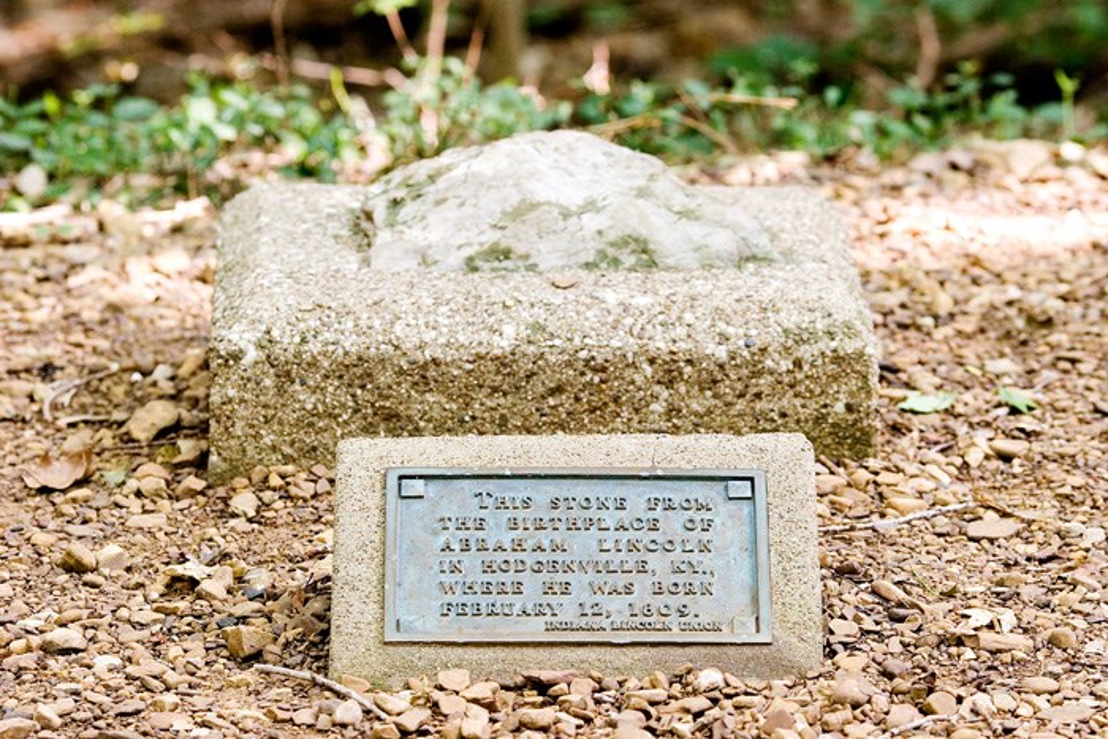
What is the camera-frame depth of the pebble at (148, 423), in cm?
411.3
